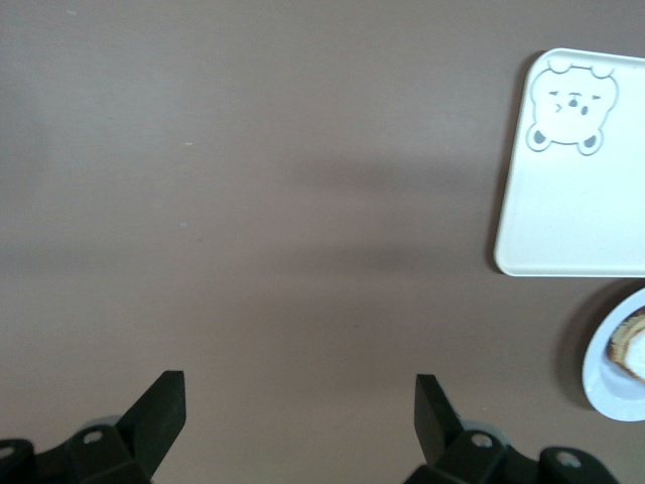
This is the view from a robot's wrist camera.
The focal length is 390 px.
[request] Q: distance between pixel column 273, row 362 and pixel column 570, row 39 (centimetres)? Number only.
[reply] 51.1
[request] Need to know if pixel column 575, row 61 is further from the camera than pixel column 33, row 118. (Y/N)
[reply] Y
[request] Checking: how far is pixel column 273, row 362 from my camera right now (centimetres)? Number only.
[reply] 48.3
